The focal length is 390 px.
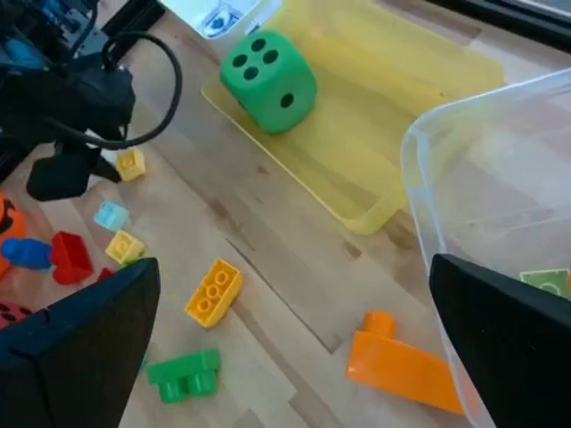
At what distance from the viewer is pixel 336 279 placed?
14.54 inches

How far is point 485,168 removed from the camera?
0.361 meters

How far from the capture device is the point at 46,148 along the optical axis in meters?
0.609

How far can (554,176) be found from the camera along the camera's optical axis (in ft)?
1.112

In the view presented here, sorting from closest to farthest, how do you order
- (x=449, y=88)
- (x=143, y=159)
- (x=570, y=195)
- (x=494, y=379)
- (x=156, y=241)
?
(x=494, y=379) < (x=570, y=195) < (x=449, y=88) < (x=156, y=241) < (x=143, y=159)

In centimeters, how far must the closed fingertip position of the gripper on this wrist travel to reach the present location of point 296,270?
27.9

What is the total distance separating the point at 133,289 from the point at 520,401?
8.4cm

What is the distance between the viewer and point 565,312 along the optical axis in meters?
0.074

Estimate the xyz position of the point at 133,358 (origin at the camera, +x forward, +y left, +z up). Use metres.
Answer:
(0.087, 0.035, -0.033)

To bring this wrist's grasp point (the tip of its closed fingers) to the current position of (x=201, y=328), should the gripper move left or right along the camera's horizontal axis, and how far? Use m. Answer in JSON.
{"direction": "left", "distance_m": 0.092}

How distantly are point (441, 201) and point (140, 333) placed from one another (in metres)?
0.327

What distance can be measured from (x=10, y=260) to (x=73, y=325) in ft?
1.681

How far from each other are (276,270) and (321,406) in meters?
0.130

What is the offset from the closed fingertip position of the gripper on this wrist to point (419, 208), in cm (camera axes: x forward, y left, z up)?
(11.6, -7.1, 2.1)

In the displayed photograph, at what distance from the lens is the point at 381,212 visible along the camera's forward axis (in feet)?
1.241

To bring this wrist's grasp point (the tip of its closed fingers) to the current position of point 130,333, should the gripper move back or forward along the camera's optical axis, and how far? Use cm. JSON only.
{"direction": "back", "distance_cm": 2.4}

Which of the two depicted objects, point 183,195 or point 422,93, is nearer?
point 422,93

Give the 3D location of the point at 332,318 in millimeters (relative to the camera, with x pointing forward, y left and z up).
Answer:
(357, -42, -95)

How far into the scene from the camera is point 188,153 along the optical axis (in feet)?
1.616

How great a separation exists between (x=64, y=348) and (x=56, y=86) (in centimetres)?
29.6

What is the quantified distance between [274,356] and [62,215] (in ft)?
1.232

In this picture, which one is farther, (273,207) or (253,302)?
(273,207)

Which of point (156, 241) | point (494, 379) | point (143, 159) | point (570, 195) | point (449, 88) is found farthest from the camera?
point (143, 159)

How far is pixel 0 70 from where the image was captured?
26.0 cm

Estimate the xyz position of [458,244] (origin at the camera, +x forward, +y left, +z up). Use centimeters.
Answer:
(34.5, -15.1, -2.7)

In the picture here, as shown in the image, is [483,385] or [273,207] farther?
[273,207]

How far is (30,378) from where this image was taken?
54 millimetres
